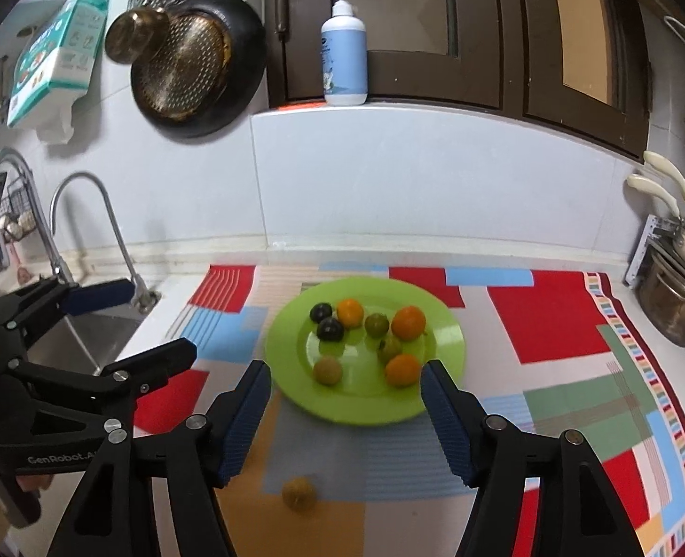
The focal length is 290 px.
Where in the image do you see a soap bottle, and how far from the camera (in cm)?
(343, 47), 27.9 cm

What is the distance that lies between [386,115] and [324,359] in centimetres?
29.8

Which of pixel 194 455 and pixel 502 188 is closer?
pixel 194 455

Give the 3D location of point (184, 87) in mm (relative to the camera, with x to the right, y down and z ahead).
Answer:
(-202, -245, 270)

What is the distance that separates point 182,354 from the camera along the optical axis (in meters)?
0.124

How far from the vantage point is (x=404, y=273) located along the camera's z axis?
1.358 ft

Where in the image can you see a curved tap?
(115, 226)

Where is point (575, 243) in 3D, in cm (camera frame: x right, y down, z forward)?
(41.0, -6.5, 38.8)

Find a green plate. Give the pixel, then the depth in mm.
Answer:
(449, 339), 298 mm

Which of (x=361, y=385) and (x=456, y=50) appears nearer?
(x=361, y=385)

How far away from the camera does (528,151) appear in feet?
1.053

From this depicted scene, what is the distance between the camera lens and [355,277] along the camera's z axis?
1.297ft

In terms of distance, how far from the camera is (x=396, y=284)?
38.2cm

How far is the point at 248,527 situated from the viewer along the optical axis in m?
0.153

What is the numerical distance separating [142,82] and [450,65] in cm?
44.2

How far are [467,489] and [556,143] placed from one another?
44.6cm

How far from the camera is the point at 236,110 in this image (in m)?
0.315

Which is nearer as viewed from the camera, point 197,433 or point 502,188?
point 197,433

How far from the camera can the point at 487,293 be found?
38.7cm

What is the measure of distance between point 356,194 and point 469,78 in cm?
26.1
